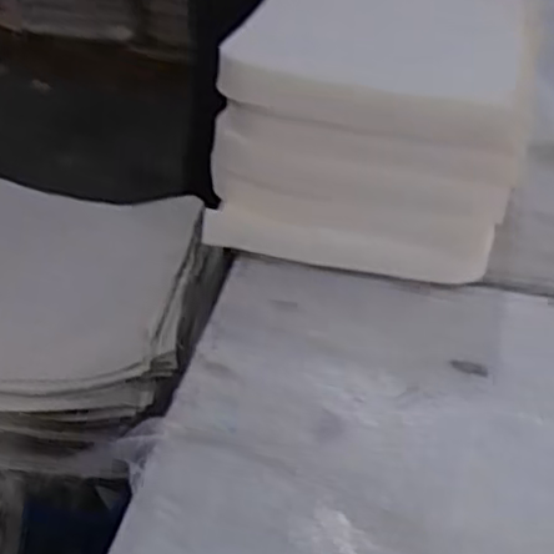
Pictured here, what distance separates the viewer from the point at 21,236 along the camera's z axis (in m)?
1.338

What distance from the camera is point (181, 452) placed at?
37.13 inches

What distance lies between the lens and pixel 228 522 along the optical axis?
0.872 metres

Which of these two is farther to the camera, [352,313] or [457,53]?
[457,53]

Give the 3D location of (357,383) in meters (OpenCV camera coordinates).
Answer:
(0.104, 0.138, 1.061)

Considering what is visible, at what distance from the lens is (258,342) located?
110.6 centimetres

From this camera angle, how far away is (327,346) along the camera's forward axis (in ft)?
3.688

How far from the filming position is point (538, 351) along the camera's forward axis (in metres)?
1.103

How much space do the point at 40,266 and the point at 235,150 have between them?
351 millimetres

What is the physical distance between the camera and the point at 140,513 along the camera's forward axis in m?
0.870

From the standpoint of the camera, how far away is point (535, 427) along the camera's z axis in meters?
0.984

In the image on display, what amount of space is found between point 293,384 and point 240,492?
0.614ft

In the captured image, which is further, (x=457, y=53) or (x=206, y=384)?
(x=457, y=53)

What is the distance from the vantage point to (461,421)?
995 mm

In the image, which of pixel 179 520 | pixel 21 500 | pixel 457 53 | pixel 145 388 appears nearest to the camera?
pixel 179 520

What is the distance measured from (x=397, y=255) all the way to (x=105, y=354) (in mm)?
436

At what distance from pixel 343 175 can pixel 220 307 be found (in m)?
0.256

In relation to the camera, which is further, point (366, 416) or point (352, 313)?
point (352, 313)

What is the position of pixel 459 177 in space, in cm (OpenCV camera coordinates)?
(24.8, -13.4, 112.8)

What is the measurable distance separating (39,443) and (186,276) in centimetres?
34.1

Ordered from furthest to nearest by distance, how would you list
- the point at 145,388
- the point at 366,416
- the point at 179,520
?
the point at 145,388 > the point at 366,416 > the point at 179,520

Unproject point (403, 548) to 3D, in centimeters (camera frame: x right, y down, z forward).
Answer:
(13.2, 28.2, 84.9)

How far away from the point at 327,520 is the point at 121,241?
26.25 inches
